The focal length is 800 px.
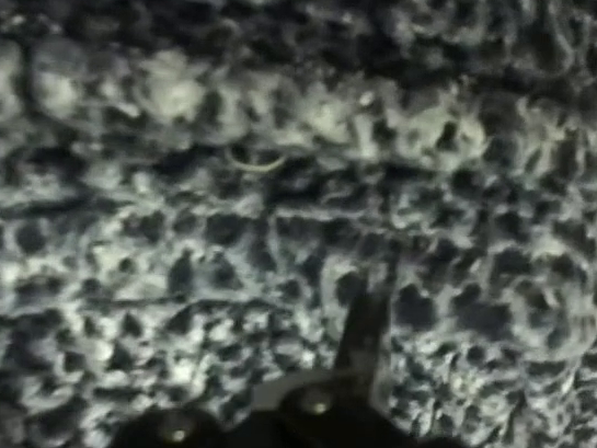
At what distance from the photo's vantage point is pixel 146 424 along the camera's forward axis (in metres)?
0.112

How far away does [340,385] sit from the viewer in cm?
12.1

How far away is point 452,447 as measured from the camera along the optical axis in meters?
0.095

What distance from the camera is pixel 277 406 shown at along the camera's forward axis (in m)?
0.116

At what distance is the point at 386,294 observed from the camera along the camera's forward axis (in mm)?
184
